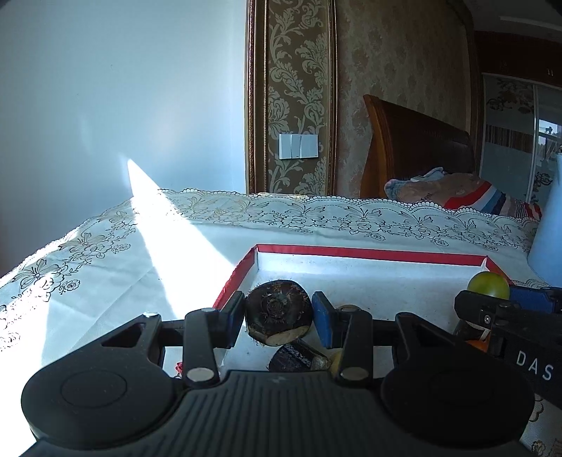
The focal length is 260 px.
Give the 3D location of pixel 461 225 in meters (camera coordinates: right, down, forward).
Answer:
(0.397, -0.019, 0.466)

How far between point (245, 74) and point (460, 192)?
1188mm

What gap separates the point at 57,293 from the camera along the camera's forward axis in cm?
23.9

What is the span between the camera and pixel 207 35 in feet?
2.101

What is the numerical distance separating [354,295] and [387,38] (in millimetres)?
1459

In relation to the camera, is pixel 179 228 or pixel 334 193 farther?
pixel 334 193

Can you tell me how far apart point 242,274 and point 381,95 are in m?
1.292

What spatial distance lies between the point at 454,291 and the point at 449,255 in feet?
0.156

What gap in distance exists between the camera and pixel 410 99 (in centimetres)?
129.5

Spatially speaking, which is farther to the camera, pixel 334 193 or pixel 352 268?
pixel 334 193

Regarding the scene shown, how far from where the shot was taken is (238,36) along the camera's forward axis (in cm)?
66.3

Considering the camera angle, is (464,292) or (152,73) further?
(152,73)

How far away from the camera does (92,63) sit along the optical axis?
503 millimetres

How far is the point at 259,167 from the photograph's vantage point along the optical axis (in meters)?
0.844

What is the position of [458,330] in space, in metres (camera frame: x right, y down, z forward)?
(0.159, 0.084, 0.180)

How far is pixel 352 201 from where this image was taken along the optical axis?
56.3cm

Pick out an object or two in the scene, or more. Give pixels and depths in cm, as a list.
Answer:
- red-rimmed tray (368,253): 29.4 cm

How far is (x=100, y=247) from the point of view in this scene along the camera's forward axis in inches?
14.14
